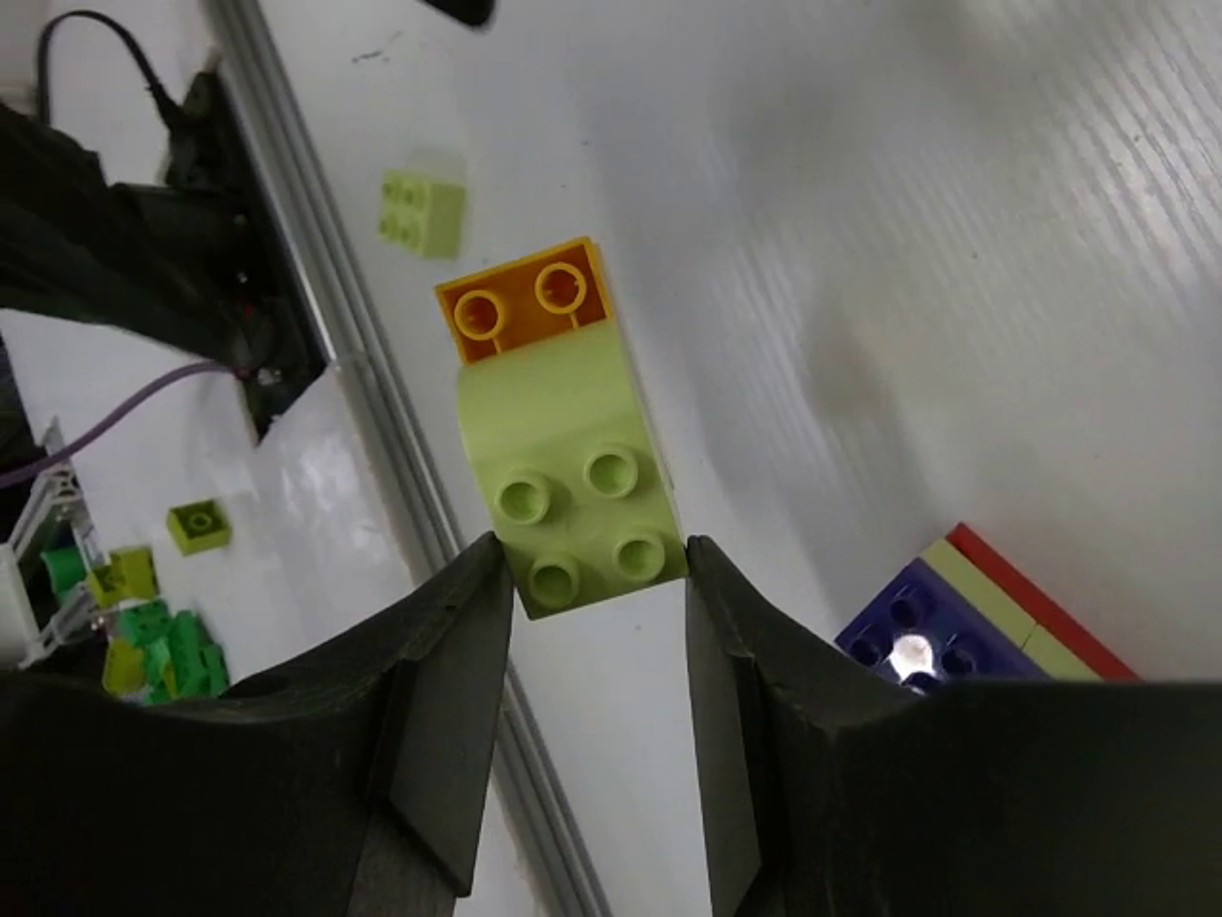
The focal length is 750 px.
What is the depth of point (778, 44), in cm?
22.9
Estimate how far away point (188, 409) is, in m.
0.551
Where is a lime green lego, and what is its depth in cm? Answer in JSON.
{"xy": [575, 488], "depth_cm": 13.2}
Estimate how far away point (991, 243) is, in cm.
20.2
